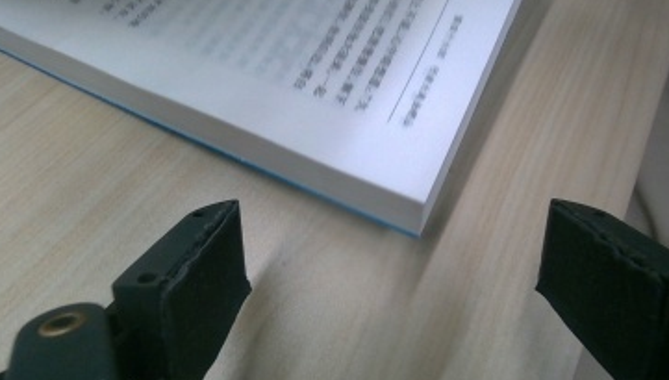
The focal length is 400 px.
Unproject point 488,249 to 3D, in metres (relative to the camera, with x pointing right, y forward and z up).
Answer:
(0.053, 0.134, -0.020)

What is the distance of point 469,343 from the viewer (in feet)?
0.395

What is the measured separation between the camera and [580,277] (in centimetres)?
7.3

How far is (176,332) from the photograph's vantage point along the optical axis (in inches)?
2.56

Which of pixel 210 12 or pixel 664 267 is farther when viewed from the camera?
pixel 210 12

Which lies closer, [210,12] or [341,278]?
[341,278]

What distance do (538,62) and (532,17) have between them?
28mm

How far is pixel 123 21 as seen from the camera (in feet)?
0.545

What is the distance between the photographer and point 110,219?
132mm

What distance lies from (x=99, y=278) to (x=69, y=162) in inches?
1.73

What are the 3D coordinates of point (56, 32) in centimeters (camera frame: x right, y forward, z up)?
(-10.7, 16.1, 6.1)

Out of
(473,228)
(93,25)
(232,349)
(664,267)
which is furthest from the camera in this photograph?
(93,25)

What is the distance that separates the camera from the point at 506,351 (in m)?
0.120

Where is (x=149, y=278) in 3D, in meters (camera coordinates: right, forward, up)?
(-0.030, 0.066, -0.014)

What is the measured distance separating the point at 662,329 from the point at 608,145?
12.3 cm

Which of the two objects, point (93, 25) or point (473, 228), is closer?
point (473, 228)

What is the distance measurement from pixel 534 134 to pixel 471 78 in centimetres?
3.7

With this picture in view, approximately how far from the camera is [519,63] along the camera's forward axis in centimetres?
17.3

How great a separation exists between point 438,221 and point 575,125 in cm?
7.7

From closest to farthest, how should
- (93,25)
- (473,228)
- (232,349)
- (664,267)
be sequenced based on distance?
1. (664,267)
2. (232,349)
3. (473,228)
4. (93,25)

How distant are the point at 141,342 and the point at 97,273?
0.241 feet

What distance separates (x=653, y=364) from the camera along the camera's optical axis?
5.9 centimetres

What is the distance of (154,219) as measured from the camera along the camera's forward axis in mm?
133
